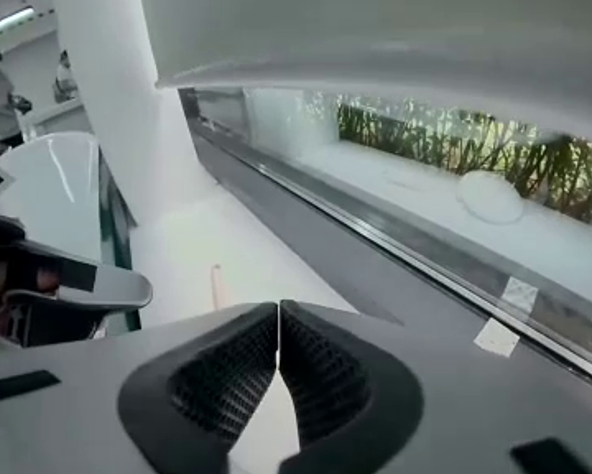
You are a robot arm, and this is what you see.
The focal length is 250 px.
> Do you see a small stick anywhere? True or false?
True.
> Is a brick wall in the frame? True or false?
False.
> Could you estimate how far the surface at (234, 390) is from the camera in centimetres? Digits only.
8.5
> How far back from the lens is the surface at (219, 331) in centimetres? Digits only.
8.3
